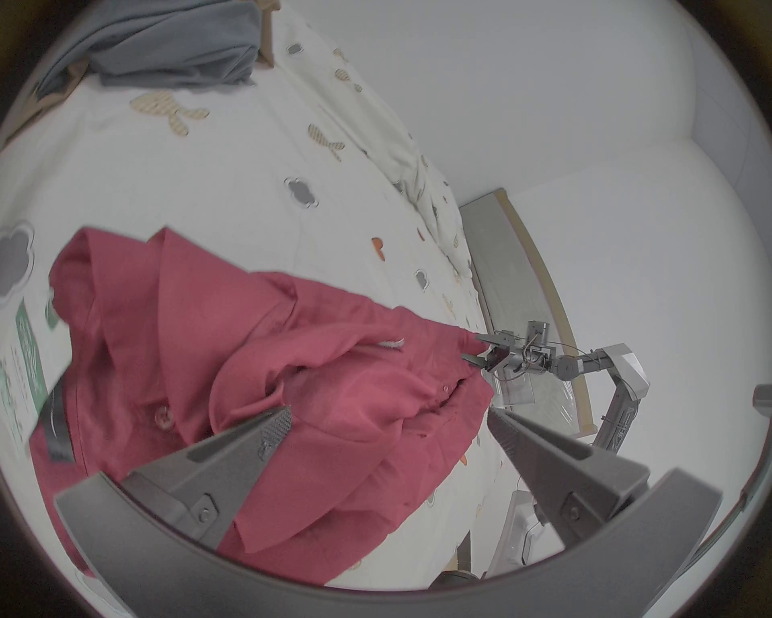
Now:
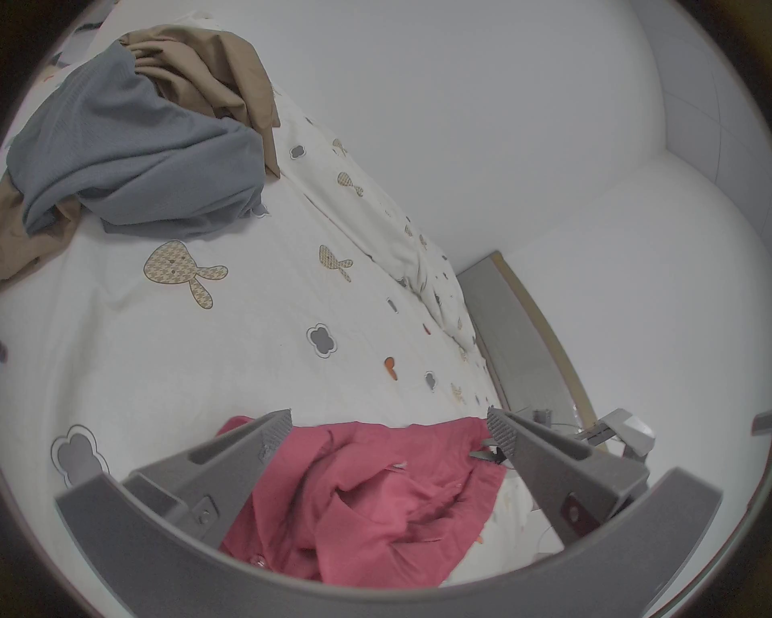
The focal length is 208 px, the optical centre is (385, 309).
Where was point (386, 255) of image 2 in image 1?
[382, 153]
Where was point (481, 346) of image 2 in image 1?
[475, 278]
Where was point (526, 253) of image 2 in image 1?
[532, 195]
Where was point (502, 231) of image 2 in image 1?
[509, 166]
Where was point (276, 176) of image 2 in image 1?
[270, 65]
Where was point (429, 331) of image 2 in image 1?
[423, 237]
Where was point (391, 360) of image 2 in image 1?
[379, 241]
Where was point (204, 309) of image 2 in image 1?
[179, 136]
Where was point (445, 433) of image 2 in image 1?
[434, 328]
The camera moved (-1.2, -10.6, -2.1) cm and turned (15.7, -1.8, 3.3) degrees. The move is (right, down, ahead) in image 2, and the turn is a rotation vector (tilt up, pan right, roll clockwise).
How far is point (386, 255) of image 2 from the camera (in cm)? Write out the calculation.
Same point in image 1: (382, 153)
Lens distortion: too large to triangulate
Depth by eye ≈ 55.8 cm
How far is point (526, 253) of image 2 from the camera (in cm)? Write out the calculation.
Same point in image 1: (532, 195)
Lens distortion: too large to triangulate
Depth by eye ≈ 133.7 cm
